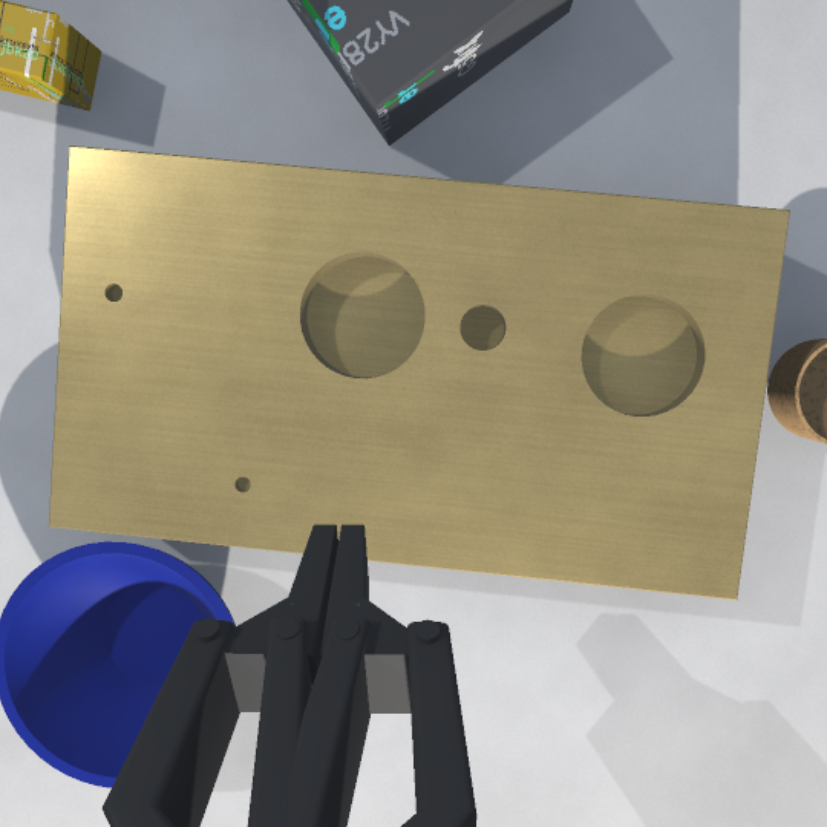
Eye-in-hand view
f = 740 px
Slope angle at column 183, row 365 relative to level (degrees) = 0
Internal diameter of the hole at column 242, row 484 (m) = 0.005
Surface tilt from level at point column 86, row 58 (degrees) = 90
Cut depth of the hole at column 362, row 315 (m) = 0.011
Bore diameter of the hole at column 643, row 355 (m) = 0.035
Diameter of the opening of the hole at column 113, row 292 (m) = 0.005
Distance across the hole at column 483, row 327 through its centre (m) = 0.013
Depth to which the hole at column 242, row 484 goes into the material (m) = 0.003
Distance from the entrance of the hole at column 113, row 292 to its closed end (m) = 0.005
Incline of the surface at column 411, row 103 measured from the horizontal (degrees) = 90
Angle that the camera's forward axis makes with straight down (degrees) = 6
